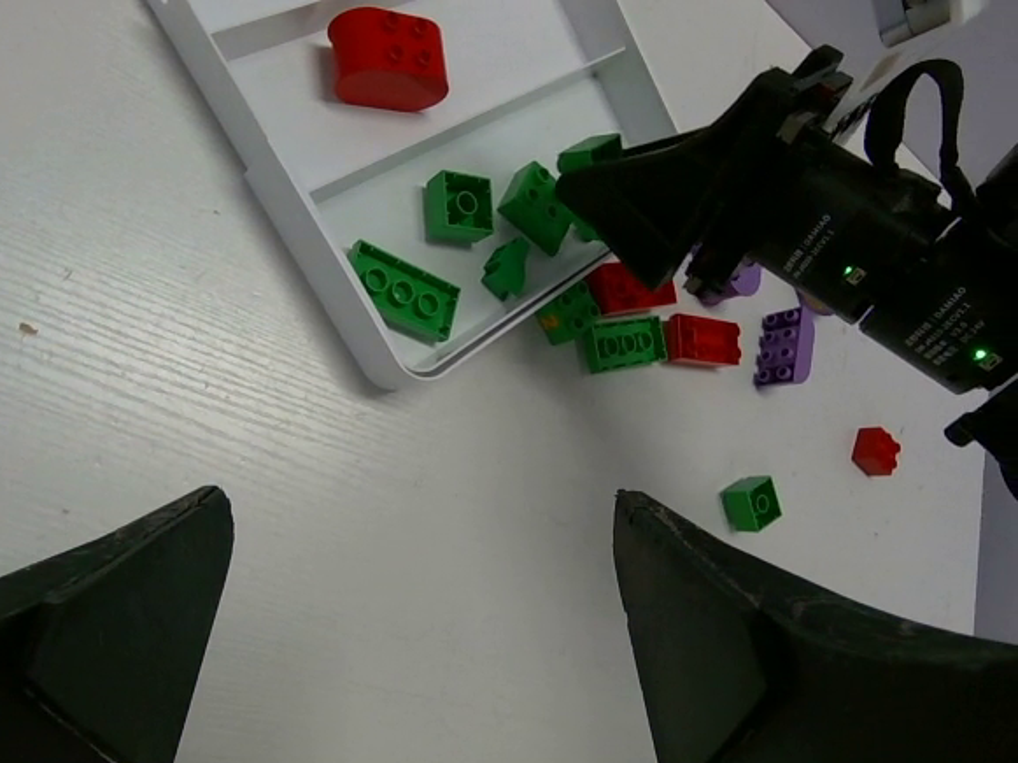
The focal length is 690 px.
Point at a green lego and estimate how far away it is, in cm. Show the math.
Location: (750, 504)
Edge pixels: (725, 513), (777, 497)
Size in pixels = √((777 - 725)² + (513 - 497)²) = 54 px
True size ≈ 4.0 cm
Depth = focal length × true size / size in pixels = 690 × 4.0 / 54 = 51.1 cm
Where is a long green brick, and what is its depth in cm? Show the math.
Location: (626, 342)
Edge pixels: (620, 321), (628, 367)
Size in pixels = √((628 - 620)² + (367 - 321)²) = 47 px
True size ≈ 3.2 cm
Depth = focal length × true size / size in pixels = 690 × 3.2 / 47 = 47.0 cm
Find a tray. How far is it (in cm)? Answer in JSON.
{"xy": [549, 74], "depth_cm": 44.6}
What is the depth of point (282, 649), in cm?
33.5
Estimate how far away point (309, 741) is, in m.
0.34
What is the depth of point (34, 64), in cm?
30.0
